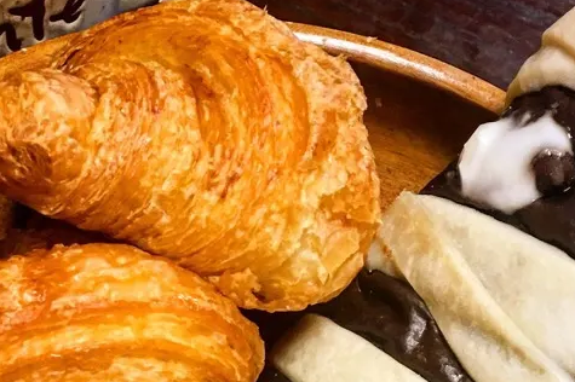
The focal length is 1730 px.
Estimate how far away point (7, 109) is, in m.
0.27
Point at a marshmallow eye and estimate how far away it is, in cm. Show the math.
Position in the image: (517, 163)
Endpoints: (459, 178), (571, 149)
Span in pixels = √((571 − 459)² + (178 − 149)²) = 116 px
Physical span ≈ 1.9 cm
Distance = focal length × physical span ÷ span in pixels = 1730 × 1.9 ÷ 116 = 28.3 cm
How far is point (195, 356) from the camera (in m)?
0.27
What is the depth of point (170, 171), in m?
0.28
